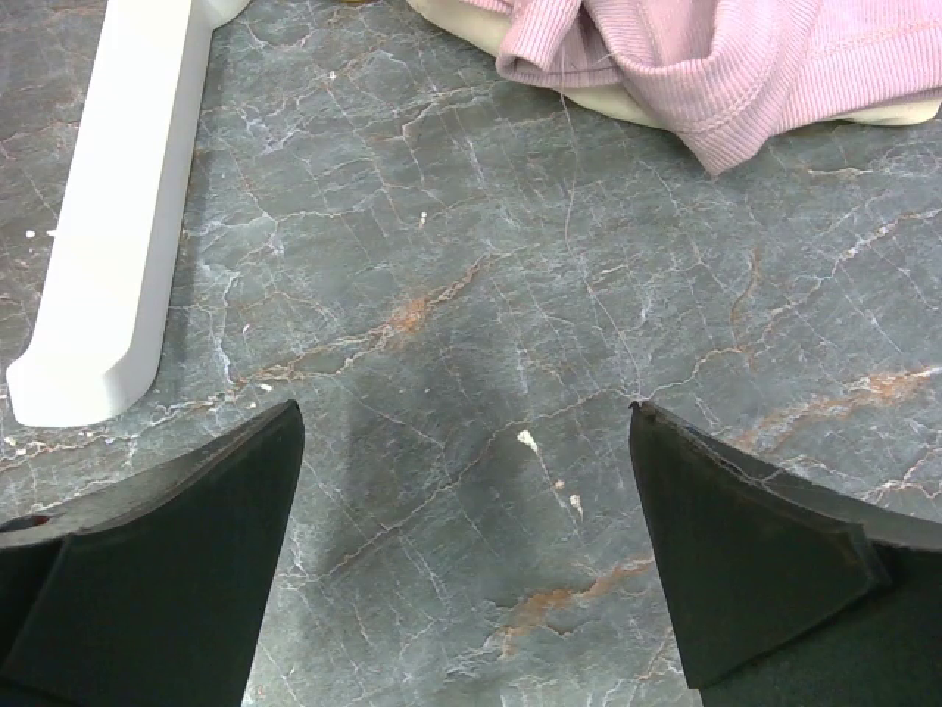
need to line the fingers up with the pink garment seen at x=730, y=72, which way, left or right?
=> right
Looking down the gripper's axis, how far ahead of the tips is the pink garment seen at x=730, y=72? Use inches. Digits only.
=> 3.4
